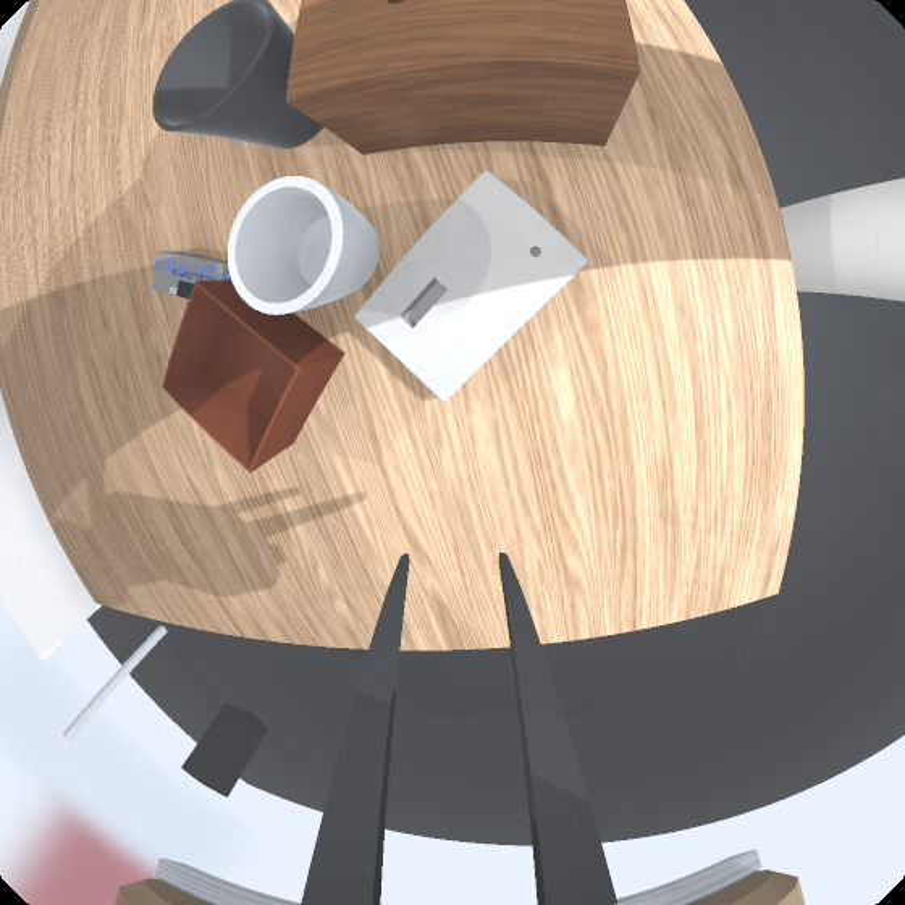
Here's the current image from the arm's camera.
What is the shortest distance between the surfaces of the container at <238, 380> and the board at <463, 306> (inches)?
Approximately 0.9 inches

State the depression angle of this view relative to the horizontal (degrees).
Approximately 65°

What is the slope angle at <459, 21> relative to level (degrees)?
Approximately 0°

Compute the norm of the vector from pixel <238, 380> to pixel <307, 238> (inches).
Approximately 3.8 inches

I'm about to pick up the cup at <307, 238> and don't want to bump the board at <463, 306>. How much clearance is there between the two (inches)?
Approximately 0.3 inches

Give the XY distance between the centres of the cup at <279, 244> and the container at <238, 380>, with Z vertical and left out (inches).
Approximately 2.9 inches

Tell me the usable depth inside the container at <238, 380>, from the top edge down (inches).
Approximately 1.6 inches

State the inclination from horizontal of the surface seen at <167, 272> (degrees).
Approximately 0°

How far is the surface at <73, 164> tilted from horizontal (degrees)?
Approximately 0°

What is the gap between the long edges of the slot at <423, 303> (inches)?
Approximately 0.3 inches

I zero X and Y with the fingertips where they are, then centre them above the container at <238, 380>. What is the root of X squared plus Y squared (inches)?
Approximately 5.3 inches

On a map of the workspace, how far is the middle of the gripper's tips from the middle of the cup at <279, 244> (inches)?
Approximately 5.3 inches

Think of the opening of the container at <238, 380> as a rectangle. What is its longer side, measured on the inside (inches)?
Approximately 2.9 inches

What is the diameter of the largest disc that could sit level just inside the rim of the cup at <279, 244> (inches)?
Approximately 1.9 inches

